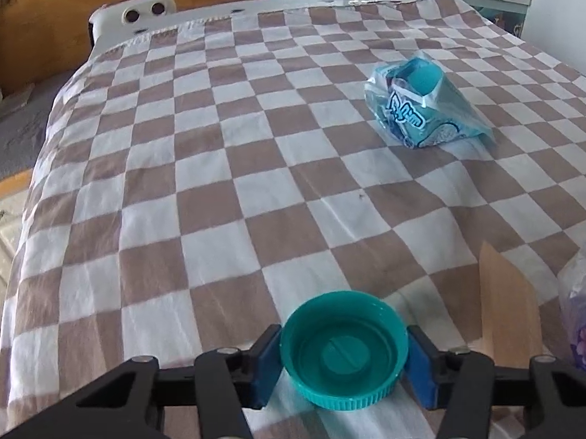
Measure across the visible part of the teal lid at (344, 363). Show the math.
True size: about 4.5 cm
Endpoints: (344, 290), (344, 411)
Apparent size = 411 - 290 = 121 px
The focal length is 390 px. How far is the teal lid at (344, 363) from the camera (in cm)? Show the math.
Depth = focal length * true size / apparent size = 390 * 4.5 / 121 = 14.5 cm
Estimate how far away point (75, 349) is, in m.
0.149
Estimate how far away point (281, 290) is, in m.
0.183
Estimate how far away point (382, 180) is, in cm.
24.8
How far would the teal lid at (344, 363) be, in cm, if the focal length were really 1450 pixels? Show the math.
Depth = focal length * true size / apparent size = 1450 * 4.5 / 121 = 53.9 cm
